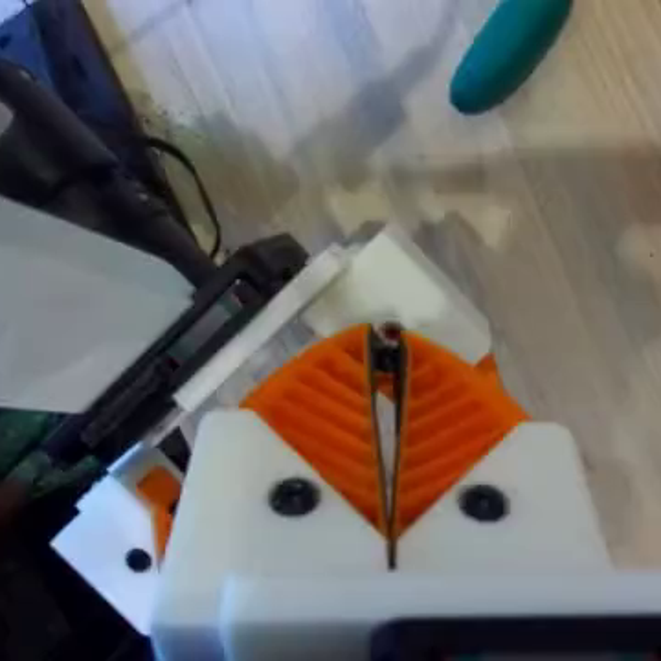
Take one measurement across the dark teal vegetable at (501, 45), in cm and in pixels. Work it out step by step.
Physical size ~ 3.2 cm
Edge pixels: (482, 31), (534, 69)
Size in the image = sqrt((534 - 482)**2 + (69 - 31)**2) = 64 px
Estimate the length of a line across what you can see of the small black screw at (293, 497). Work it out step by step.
Physical size ~ 1.0 cm
Edge pixels: (268, 497), (318, 497)
Size in the image = 318 - 268 = 50 px
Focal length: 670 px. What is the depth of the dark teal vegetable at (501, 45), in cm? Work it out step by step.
Depth = focal length * physical size / size in the image = 670 * 3.2 / 64 = 33.5 cm
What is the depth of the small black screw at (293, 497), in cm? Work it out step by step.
Depth = focal length * physical size / size in the image = 670 * 1.0 / 50 = 13.4 cm
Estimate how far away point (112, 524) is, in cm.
24.8
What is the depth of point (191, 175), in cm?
40.6
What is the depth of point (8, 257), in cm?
15.6
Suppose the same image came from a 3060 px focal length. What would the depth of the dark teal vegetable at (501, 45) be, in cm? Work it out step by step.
Depth = focal length * physical size / size in the image = 3060 * 3.2 / 64 = 153.0 cm
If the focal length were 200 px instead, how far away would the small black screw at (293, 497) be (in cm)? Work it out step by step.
Depth = focal length * physical size / size in the image = 200 * 1.0 / 50 = 4.0 cm
